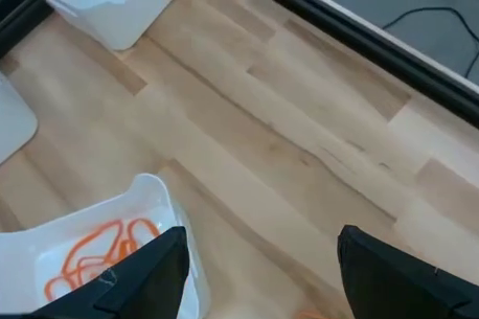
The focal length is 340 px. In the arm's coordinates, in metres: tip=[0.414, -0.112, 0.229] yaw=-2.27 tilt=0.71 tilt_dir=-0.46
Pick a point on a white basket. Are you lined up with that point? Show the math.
White basket: at (12, 260)
Where the gripper would land, going straight down: (295, 284)
Gap right in the image ≈ -0.275 m
Gap up in the image ≈ 0.021 m
Image right, in the arm's axes = (cos(yaw), sin(yaw)) = (cos(-2.27), sin(-2.27)) = (-0.644, -0.765)
Image up, in the arm's axes = (-sin(yaw), cos(yaw)) = (0.765, -0.644)
Move = gap right × image right + gap up × image up = -0.275 × (-0.644, -0.765) + 0.021 × (0.765, -0.644) = (0.193, 0.197) m
Target = tip + move = (0.414, -0.112) + (0.193, 0.197) = (0.607, 0.085) m
Distance to move = √(0.193² + 0.197²) = 0.276 m
Lined up (within 0.02 m)? 0.276 ≥ 0.02, so no
